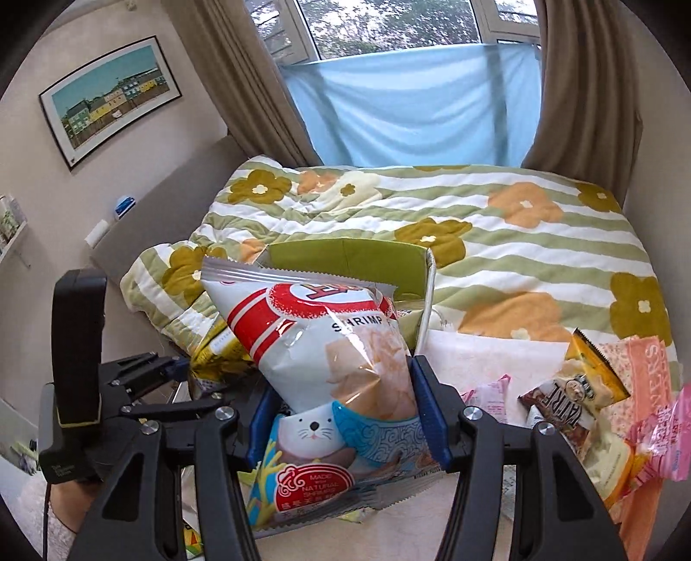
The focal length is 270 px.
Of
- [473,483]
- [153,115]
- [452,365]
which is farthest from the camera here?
[153,115]

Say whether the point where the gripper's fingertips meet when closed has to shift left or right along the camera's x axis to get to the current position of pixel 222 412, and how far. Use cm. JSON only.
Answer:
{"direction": "left", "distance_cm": 4.2}

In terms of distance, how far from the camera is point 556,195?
0.681 metres

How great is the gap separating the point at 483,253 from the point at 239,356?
2.187 feet

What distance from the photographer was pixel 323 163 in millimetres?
1367

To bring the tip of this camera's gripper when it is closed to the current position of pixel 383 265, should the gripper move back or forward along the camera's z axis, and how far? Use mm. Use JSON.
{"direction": "forward", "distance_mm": 207}

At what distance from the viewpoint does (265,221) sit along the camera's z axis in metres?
0.958

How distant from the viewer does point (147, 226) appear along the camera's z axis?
0.883m

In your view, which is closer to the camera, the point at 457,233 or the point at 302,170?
the point at 457,233

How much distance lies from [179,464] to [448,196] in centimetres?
96.5

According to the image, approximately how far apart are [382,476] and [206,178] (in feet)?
4.664

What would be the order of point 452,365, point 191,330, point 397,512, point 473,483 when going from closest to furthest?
point 473,483 < point 397,512 < point 452,365 < point 191,330

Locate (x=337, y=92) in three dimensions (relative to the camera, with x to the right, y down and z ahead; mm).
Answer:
(-38, -1037, 1061)

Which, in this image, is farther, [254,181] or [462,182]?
[254,181]

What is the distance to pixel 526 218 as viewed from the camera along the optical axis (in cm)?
66.7

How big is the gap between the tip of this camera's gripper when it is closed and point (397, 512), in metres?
0.228

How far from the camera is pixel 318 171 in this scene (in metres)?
1.211

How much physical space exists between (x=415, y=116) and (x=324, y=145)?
53.0 cm

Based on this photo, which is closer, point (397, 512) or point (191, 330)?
point (397, 512)

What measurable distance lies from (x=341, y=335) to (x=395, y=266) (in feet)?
0.809

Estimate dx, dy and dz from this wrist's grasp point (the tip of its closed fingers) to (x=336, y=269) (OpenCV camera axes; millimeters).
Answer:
(-14, -73, 241)

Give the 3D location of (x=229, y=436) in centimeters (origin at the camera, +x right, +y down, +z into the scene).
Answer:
(-3.7, 4.5, 7.0)

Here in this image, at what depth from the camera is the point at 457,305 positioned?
1.824 ft

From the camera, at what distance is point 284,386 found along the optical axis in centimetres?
9.0

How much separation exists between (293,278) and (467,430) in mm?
93

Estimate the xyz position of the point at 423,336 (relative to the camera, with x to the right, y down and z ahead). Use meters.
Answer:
(0.070, 0.037, 0.232)

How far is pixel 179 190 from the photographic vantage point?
3.316 feet
